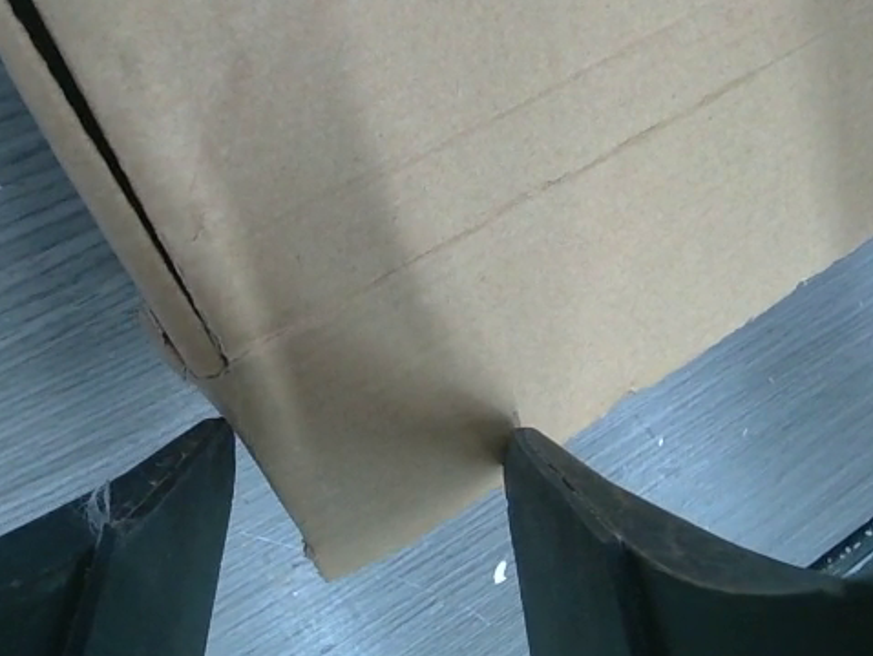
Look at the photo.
fingertips—the cardboard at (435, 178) distance in centimeters? Roughly is fine. Don't use digits.
=> six centimetres
